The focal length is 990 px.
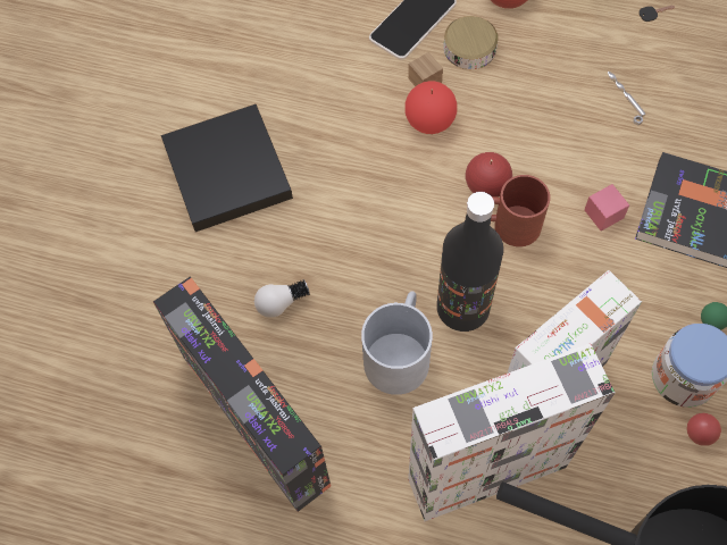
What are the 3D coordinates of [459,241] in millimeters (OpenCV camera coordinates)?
(116, -38, 1195)

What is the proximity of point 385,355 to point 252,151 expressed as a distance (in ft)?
1.236

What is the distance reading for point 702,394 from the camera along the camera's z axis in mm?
1274

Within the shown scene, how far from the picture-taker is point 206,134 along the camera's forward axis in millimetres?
1502

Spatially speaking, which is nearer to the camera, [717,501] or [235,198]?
[717,501]

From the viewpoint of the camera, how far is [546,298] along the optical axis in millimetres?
1403

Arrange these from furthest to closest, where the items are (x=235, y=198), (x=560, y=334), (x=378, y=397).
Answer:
(x=235, y=198)
(x=378, y=397)
(x=560, y=334)

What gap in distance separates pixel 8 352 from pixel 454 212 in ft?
2.201

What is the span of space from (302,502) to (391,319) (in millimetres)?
267

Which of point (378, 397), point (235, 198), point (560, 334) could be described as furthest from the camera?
point (235, 198)

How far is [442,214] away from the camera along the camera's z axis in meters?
1.465

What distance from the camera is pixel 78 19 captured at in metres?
1.637

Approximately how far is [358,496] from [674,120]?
0.755 metres

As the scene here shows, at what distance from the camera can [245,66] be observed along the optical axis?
5.211 feet

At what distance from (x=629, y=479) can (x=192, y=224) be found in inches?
27.72

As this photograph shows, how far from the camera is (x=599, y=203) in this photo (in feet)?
4.653

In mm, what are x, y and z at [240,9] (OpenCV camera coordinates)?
(-205, -436, 1638)

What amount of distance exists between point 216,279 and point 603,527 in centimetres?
63.5

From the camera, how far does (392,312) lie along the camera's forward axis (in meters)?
1.312

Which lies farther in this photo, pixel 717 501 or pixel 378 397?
pixel 378 397

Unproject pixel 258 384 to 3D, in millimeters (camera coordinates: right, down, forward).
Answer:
(-122, 130, 1148)

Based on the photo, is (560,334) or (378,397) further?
(378,397)

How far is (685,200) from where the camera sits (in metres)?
1.436
